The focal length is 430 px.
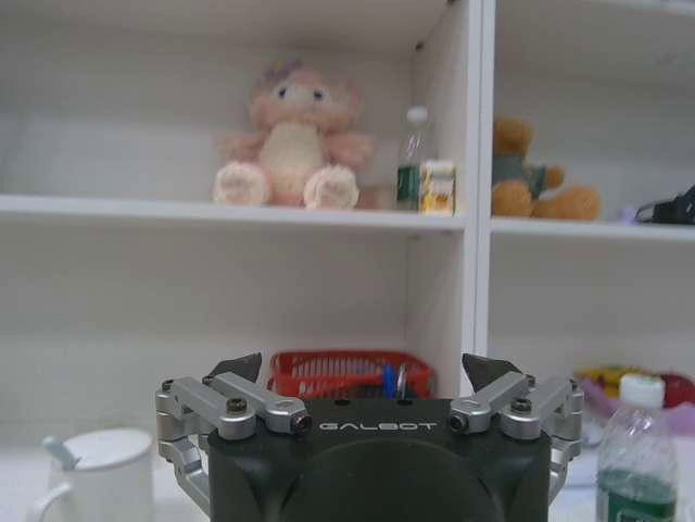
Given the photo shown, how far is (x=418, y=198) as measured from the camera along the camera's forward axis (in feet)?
2.11

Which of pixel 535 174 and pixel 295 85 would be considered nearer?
pixel 295 85

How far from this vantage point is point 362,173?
0.78m

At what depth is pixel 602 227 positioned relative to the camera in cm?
61.1

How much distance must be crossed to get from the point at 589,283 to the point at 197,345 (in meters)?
0.79

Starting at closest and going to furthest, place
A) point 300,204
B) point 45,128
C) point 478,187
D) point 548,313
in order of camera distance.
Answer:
point 478,187, point 300,204, point 45,128, point 548,313

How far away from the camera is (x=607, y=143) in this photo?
0.88 m

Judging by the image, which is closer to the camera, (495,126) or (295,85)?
(295,85)

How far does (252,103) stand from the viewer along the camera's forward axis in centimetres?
69.8

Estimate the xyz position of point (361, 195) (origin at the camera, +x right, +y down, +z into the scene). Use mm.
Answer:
(32, -118, 736)

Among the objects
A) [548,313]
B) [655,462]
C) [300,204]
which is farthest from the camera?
[548,313]

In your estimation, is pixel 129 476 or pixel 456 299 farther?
pixel 456 299

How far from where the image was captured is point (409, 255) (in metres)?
0.80

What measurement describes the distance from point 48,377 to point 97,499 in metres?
0.43

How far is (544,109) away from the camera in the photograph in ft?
2.80

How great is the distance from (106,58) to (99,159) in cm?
17.1

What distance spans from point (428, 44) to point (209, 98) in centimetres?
39.1

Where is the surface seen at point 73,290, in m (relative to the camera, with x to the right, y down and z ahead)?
(-0.450, 0.046, 0.705)

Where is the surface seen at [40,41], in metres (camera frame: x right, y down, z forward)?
(-0.496, -0.364, 0.693)

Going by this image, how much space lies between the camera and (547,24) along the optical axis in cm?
67.3

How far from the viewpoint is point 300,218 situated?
0.53 metres

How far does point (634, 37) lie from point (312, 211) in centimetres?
63.3

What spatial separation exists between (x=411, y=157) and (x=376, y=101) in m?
0.19
